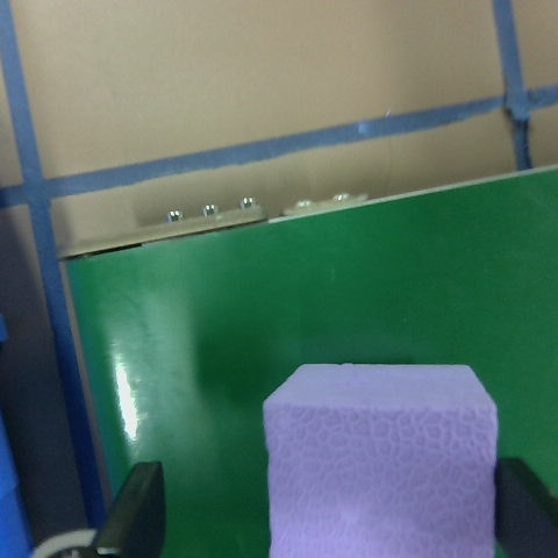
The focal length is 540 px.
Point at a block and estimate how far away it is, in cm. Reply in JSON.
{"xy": [379, 459], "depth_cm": 14.6}
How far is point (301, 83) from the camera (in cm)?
26.7
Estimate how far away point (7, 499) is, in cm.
25.3
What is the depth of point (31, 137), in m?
0.268
